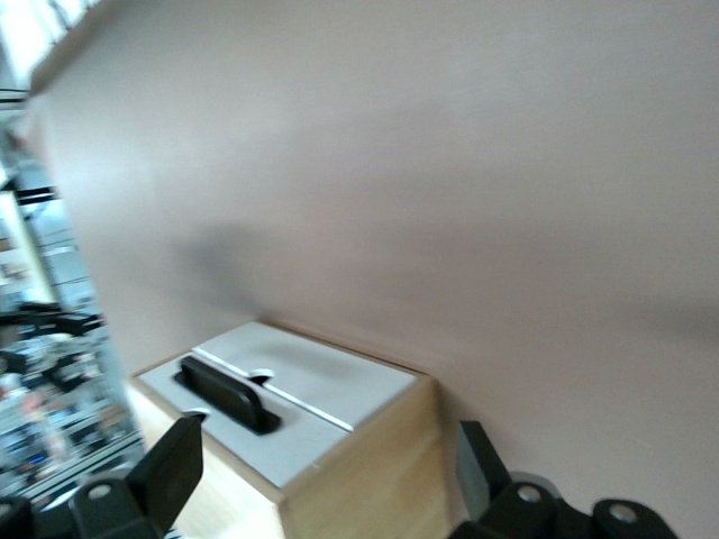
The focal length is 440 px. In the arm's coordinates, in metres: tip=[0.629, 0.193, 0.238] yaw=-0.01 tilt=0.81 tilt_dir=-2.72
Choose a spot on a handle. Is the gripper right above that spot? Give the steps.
Handle: pixel (225, 393)
Going straight down, the gripper lands at: (564, 255)
Gap right in the image ~ -0.246 m
Gap up in the image ~ -0.170 m
Image right, in the arm's axes = (cos(yaw), sin(yaw)) = (cos(-0.01), sin(-0.01)) = (1.000, -0.010)
Image up, in the arm's axes = (-sin(yaw), cos(yaw)) = (0.010, 1.000)
Move = gap right * image right + gap up * image up = -0.246 * (1.000, -0.010) + (-0.170) * (0.010, 1.000) = (-0.248, -0.168) m
Target = tip + move = (0.629, 0.193) + (-0.248, -0.168) = (0.381, 0.025) m
Length of the move = sqrt((-0.248)**2 + (-0.168)**2) = 0.300 m
Lined up (within 0.02 m)? 0.300 >= 0.02, so no
